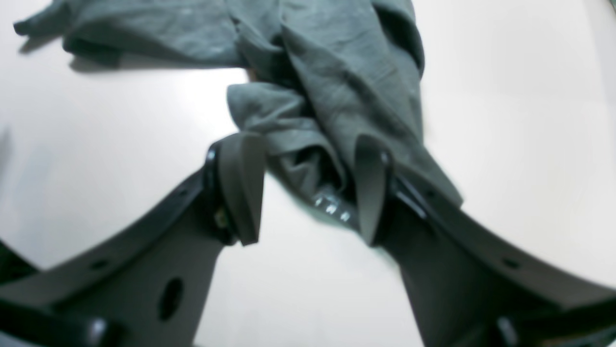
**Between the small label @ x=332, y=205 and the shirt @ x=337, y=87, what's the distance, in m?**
It's about 0.094m.

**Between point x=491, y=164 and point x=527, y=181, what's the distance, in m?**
It's about 0.038m.

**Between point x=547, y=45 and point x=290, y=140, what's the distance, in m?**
It's about 0.358m.

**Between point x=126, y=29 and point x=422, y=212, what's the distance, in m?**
It's about 0.271m.

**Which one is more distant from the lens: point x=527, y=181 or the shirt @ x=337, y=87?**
That's point x=527, y=181.

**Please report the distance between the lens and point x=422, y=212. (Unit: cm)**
It's 7.3cm away.

